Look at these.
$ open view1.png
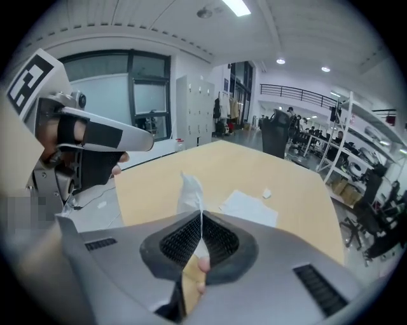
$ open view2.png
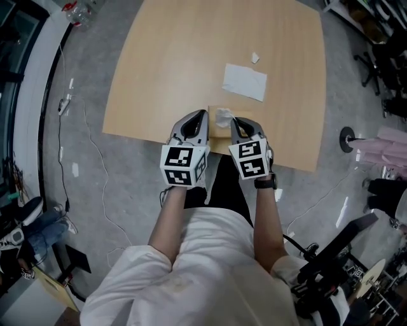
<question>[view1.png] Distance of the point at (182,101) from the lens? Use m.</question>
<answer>1.79m</answer>
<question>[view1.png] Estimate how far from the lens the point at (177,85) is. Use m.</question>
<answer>1.70m</answer>
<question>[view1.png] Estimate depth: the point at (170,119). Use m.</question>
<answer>2.28m</answer>
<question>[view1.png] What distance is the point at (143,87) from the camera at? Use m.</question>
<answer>1.57m</answer>
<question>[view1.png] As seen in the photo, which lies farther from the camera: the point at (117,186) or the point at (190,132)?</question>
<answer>the point at (190,132)</answer>
